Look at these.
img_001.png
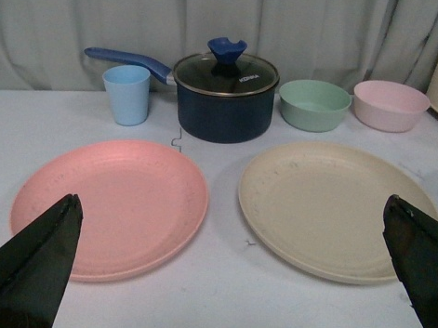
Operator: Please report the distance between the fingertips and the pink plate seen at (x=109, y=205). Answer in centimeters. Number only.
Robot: 38.3
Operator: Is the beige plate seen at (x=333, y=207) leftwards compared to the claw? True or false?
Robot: False
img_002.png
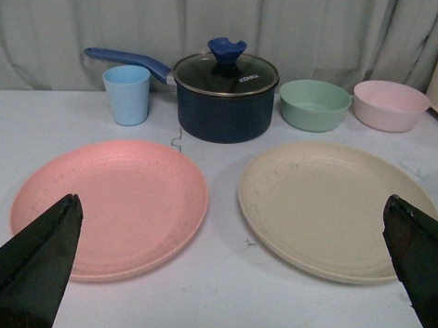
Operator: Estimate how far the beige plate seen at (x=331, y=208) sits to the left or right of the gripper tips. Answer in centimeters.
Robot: 16.1 right
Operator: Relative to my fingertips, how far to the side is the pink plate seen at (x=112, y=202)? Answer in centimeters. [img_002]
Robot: 10.6 left
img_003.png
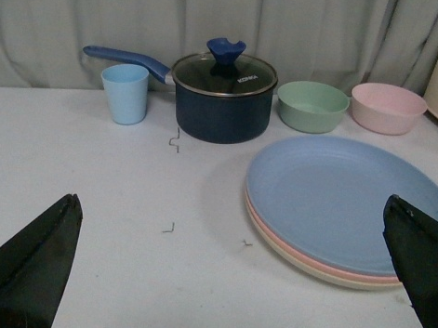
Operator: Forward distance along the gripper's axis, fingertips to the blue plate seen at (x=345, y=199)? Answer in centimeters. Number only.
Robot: 27.0
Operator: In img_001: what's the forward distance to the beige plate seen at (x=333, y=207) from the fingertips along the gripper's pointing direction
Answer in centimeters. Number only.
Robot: 25.8
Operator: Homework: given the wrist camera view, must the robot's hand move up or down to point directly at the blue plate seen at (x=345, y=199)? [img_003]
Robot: down
